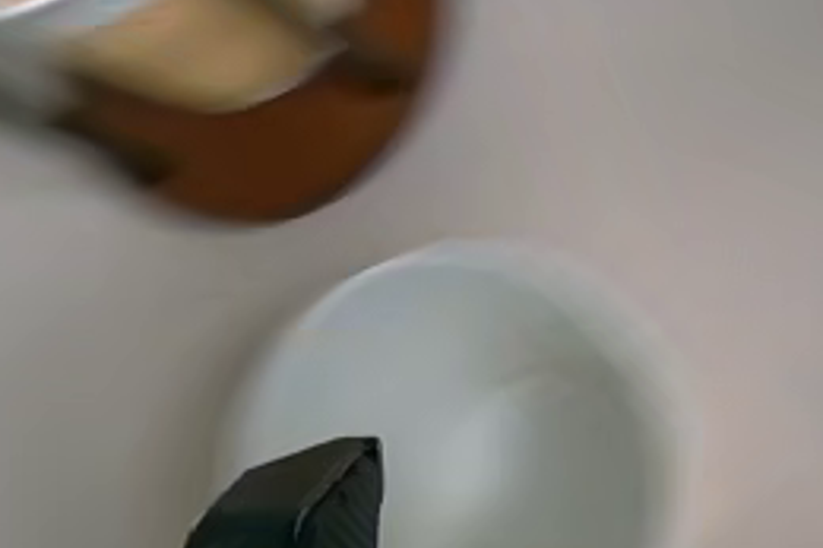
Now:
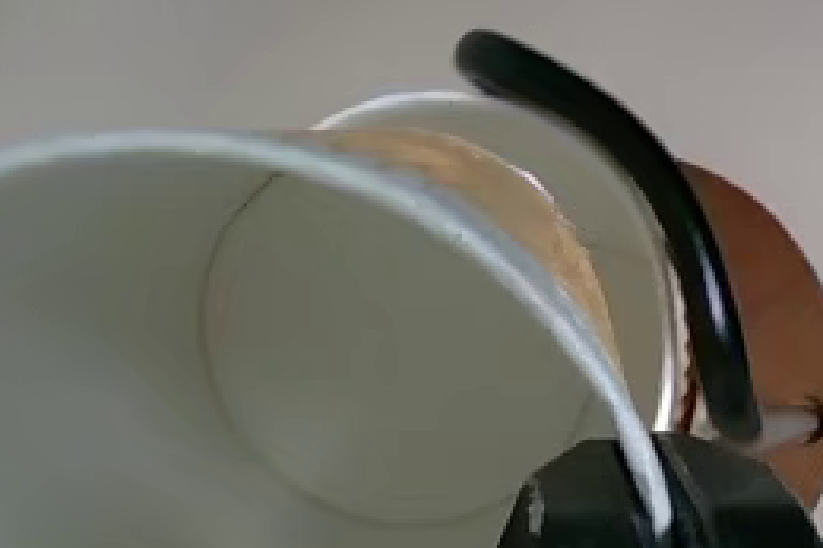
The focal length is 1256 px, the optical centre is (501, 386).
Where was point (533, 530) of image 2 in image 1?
on the gripper
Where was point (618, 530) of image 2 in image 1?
on the gripper
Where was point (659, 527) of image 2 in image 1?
on the gripper
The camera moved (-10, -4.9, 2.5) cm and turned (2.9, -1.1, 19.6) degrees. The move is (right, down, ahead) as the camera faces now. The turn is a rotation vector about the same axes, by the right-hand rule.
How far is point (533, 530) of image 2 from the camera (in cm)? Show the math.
Same point in image 1: it moves with the camera, so can't triangulate
Depth ≈ 7.7 cm
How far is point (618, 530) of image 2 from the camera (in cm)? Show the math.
Same point in image 1: it moves with the camera, so can't triangulate
Depth ≈ 7.6 cm
